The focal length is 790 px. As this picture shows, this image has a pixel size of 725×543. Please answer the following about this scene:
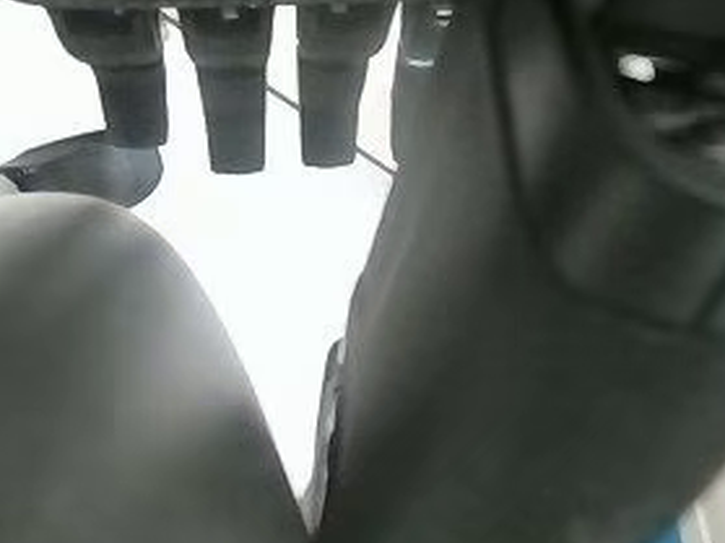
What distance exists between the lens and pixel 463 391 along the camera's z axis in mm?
64

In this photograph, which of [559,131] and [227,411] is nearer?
[559,131]

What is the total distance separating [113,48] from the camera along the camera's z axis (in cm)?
10.6

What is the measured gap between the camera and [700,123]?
0.169 ft

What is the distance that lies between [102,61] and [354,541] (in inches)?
2.87

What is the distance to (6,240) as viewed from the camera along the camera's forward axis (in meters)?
0.11

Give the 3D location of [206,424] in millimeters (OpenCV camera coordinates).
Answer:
(-19, 19, 95)

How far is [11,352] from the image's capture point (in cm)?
9.2

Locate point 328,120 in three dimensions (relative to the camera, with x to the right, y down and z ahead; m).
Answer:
(-0.006, -0.024, 0.129)

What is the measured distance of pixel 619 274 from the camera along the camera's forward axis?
52 mm

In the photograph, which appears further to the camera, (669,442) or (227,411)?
(227,411)

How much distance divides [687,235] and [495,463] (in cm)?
2.6

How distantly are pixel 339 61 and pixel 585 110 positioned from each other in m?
0.07

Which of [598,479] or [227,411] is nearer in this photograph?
[598,479]

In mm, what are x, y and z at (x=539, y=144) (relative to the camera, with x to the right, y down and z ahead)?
(11, -8, 52)

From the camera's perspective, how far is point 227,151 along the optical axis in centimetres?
14.2

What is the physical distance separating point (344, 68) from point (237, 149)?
0.03 meters

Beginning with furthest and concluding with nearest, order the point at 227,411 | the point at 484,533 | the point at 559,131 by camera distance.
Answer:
the point at 227,411, the point at 484,533, the point at 559,131

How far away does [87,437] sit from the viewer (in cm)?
8.6

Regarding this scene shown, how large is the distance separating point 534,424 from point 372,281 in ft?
0.07

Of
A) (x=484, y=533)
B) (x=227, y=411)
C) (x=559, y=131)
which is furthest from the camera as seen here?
(x=227, y=411)

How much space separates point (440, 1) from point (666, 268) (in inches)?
1.70

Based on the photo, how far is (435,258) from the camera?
0.205 ft
